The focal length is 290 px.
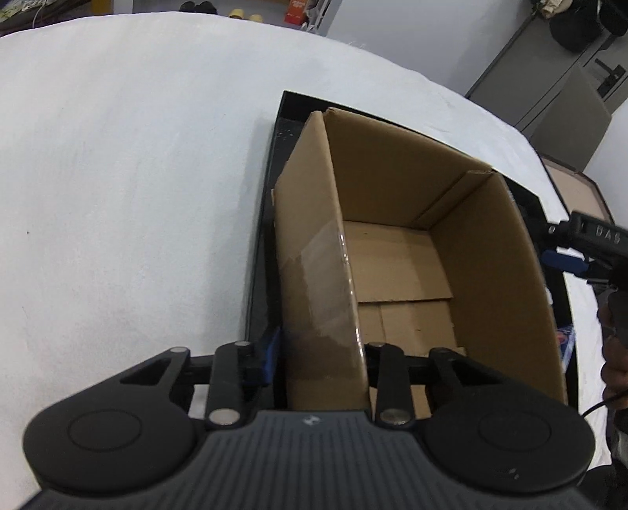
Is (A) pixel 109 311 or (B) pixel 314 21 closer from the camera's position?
(A) pixel 109 311

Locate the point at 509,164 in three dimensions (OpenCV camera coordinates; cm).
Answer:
(38.2, -18.2, 45.1)

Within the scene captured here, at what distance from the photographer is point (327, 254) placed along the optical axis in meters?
0.115

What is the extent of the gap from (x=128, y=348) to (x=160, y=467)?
0.437 feet

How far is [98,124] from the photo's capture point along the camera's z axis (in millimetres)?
204

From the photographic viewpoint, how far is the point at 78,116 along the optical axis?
7.87 inches

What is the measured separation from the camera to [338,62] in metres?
0.403

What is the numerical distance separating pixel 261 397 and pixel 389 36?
1.536 metres

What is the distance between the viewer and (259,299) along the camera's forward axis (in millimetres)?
178

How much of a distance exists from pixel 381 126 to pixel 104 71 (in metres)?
0.348

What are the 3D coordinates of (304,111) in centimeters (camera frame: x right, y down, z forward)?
(-0.7, -14.9, 27.2)

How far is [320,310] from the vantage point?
11.6 cm

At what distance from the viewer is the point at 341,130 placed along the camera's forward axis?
0.147 meters

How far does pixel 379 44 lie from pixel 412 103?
1.082m

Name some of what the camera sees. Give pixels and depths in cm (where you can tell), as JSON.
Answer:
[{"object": "open cardboard box", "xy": [397, 251], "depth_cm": 21.4}, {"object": "small blue packet", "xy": [565, 341]}]

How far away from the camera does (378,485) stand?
0.039 meters

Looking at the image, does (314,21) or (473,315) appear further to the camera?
(314,21)
